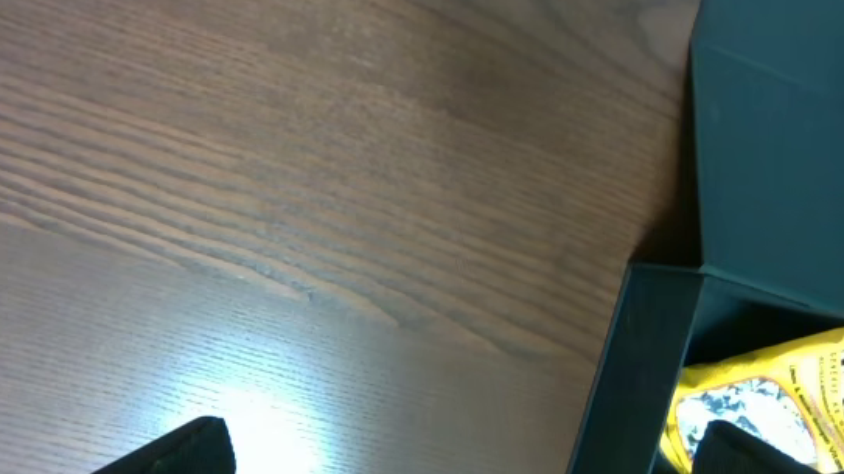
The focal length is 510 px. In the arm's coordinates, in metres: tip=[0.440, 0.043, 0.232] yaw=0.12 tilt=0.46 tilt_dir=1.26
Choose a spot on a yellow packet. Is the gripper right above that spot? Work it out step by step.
Yellow packet: at (785, 390)
Where the gripper would land: (382, 301)
Gap right in the picture ~ 0.250 m
Gap up in the picture ~ -0.053 m
Picture right, in the arm's axes = (cos(yaw), sin(yaw)) = (cos(0.12), sin(0.12)) = (0.993, 0.120)
Picture up, in the arm's axes = (-sin(yaw), cos(yaw)) = (-0.120, 0.993)
Move = gap right * picture right + gap up * picture up = 0.250 * (0.993, 0.120) + (-0.053) * (-0.120, 0.993) = (0.255, -0.023) m
Target = tip + move = (0.440, 0.043) + (0.255, -0.023) = (0.695, 0.020) m
Length of the move = sqrt(0.255**2 + (-0.023)**2) = 0.256 m
Lined up (within 0.02 m)? 0.256 >= 0.02, so no
